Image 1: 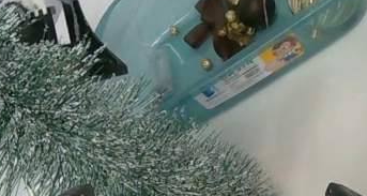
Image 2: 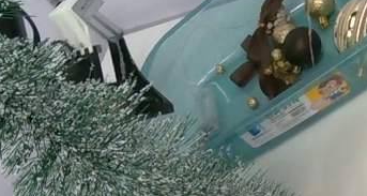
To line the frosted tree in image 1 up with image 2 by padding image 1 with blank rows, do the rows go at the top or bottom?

top

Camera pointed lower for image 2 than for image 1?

no

